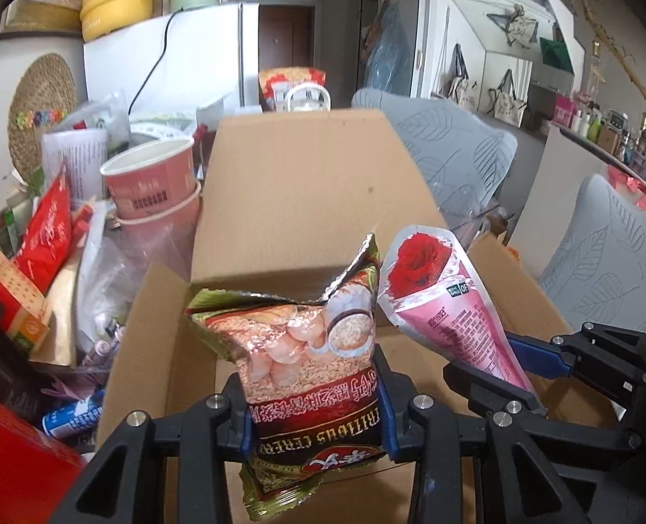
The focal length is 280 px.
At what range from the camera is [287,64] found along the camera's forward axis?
9.248 ft

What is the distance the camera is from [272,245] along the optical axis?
8.44 inches

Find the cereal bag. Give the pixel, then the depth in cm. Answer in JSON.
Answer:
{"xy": [304, 346], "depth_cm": 7.6}

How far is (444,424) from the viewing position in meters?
0.06

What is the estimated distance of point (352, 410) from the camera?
0.245 ft

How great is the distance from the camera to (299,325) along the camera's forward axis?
0.08m

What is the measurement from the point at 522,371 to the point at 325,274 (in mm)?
155

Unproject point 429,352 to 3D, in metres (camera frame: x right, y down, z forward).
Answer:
(0.106, 0.088, 0.245)

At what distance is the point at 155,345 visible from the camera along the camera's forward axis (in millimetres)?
131

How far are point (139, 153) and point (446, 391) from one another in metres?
0.36

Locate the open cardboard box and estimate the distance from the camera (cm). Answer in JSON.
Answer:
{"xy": [318, 189], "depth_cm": 24.9}

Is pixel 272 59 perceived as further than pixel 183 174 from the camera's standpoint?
Yes

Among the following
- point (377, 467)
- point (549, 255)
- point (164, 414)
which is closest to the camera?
point (164, 414)

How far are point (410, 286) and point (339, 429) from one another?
7.8cm

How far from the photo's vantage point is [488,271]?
196 millimetres

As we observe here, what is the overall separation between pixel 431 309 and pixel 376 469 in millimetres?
138

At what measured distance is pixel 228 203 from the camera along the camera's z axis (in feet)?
0.76

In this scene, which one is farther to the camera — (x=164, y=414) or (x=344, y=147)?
(x=344, y=147)

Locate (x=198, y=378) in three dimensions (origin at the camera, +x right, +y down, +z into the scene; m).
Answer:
(-0.090, 0.084, 0.172)
